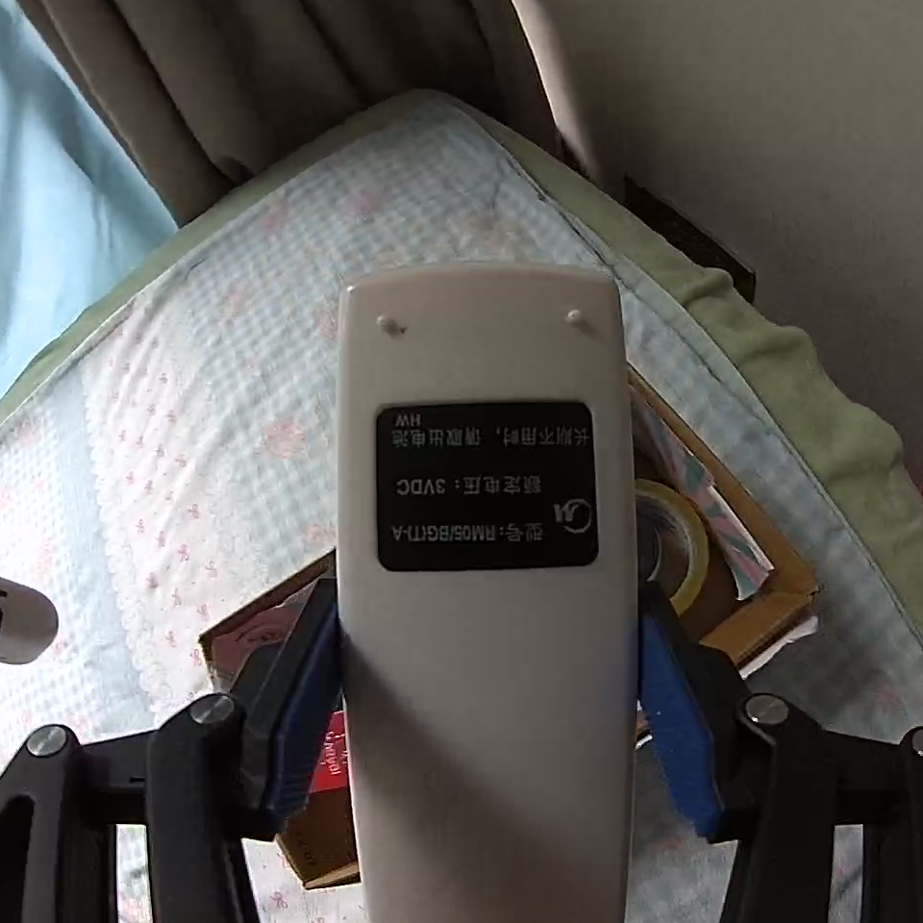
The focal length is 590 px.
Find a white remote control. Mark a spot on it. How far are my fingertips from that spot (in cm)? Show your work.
Where the fingertips would meet: pixel (490, 607), depth: about 12.9 cm
White remote control: pixel (486, 436), depth: about 10.3 cm
Ahead = object depth - fingertip depth = 10.3 - 12.9 = -2.6 cm
Right of the fingertips: about -0.1 cm
Down from the fingertips: about -3.8 cm
Distance = sqrt(ahead^2 + right^2 + down^2) = sqrt((-2.6)^2 + (-0.1)^2 + (-3.8)^2) = 4.6 cm
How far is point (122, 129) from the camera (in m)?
0.58
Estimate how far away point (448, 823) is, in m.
0.09
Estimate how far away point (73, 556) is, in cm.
51.6
